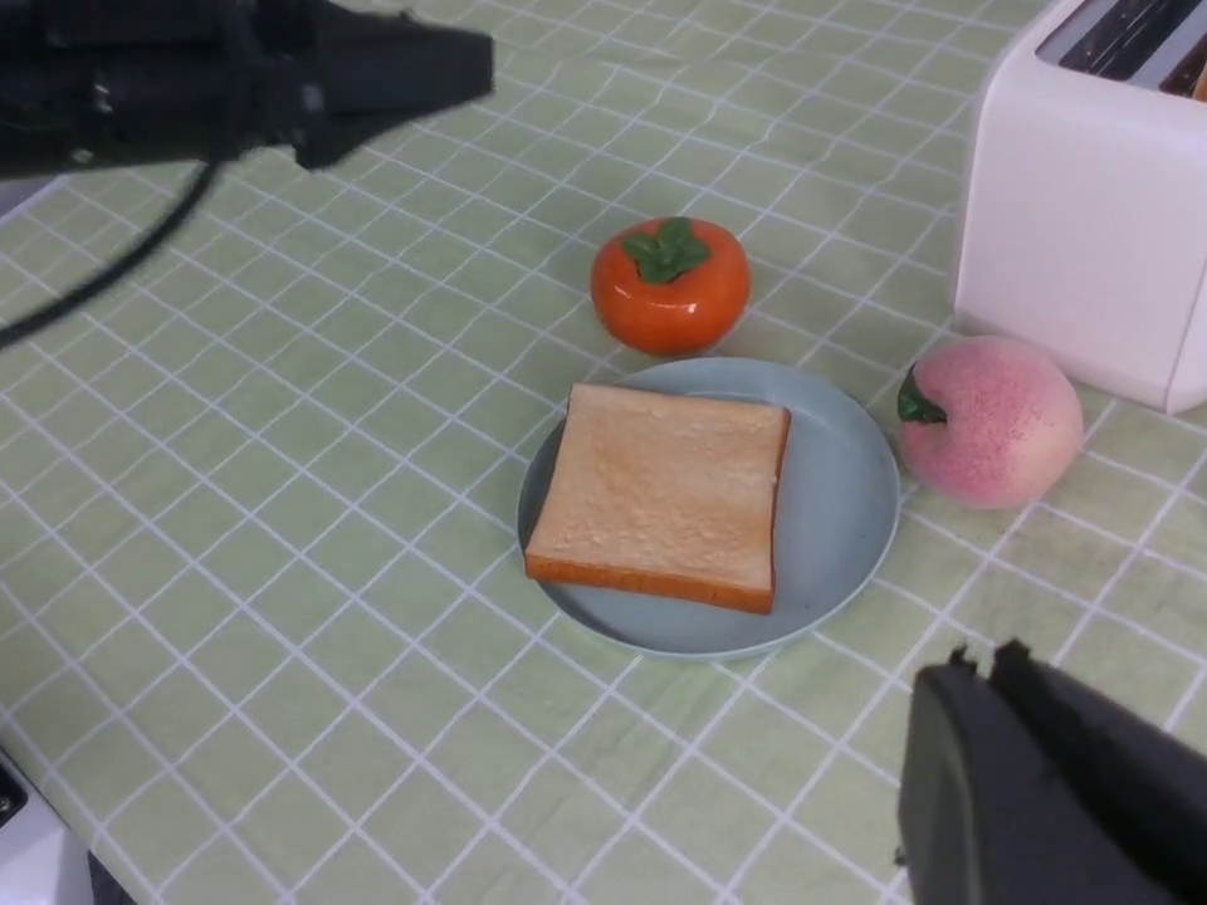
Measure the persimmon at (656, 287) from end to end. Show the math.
True size: about 8.7 cm
Edge pixels: (592, 294), (749, 279)
Apparent size = sqrt((749 - 592)^2 + (294 - 279)^2) = 158 px
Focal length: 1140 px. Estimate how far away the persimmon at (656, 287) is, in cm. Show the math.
Distance from the camera = focal length * true size / apparent size = 1140 * 8.7 / 158 = 62.8 cm
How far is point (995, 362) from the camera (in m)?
0.507
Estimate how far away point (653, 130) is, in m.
0.819
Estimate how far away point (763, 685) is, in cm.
50.8
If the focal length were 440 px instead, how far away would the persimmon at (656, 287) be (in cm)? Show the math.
Distance from the camera = focal length * true size / apparent size = 440 * 8.7 / 158 = 24.2 cm
